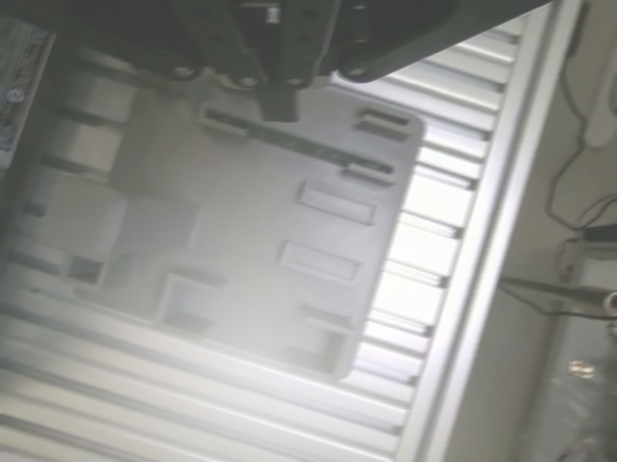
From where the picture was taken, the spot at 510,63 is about 11.7 inches away.
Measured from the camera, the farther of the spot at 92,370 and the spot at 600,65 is the spot at 600,65.
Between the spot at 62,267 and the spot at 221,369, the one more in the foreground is the spot at 62,267.
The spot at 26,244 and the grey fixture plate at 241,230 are 6.6 inches apart.
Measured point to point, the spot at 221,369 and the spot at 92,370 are 3.9 inches apart.
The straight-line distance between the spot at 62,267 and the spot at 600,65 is 59.2 inches.
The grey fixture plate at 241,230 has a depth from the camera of 11.1 inches.
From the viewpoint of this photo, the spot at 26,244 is 11.3 inches away.
